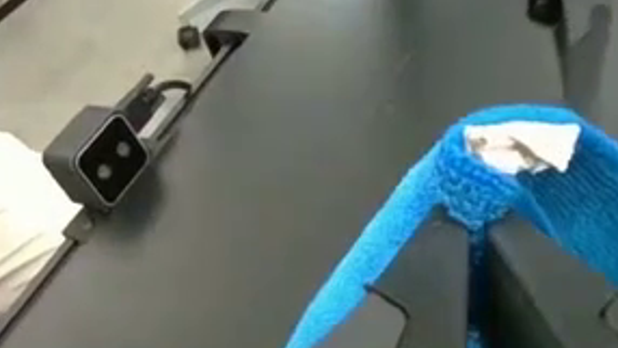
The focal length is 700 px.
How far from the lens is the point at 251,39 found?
508 millimetres

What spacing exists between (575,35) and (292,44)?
11.96 inches

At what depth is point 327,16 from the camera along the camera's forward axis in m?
0.510

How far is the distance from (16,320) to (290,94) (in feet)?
0.664

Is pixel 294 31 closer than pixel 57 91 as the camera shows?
Yes

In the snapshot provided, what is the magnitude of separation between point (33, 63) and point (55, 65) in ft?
0.255

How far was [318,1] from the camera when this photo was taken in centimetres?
52.4

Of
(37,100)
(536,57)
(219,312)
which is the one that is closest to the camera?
(219,312)

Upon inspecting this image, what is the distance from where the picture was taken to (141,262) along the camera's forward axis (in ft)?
1.328

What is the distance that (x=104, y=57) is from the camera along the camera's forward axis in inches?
78.62

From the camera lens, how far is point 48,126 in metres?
1.861

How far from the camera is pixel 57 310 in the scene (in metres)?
0.398

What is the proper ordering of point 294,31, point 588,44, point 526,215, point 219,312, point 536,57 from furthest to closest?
point 294,31, point 536,57, point 219,312, point 588,44, point 526,215

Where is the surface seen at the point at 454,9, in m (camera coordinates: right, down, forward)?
(0.104, -0.117, 0.484)

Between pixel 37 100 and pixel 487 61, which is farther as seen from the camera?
pixel 37 100

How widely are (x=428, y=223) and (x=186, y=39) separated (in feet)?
6.105

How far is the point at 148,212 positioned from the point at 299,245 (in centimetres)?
9.8

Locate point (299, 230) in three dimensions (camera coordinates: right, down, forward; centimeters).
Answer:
(-0.4, 3.0, 39.3)

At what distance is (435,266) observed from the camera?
80 millimetres

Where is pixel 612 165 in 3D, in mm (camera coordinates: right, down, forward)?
(51, -1, 114)

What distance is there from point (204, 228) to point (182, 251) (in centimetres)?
1.8

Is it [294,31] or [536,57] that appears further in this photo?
[294,31]

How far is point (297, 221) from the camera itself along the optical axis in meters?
0.398
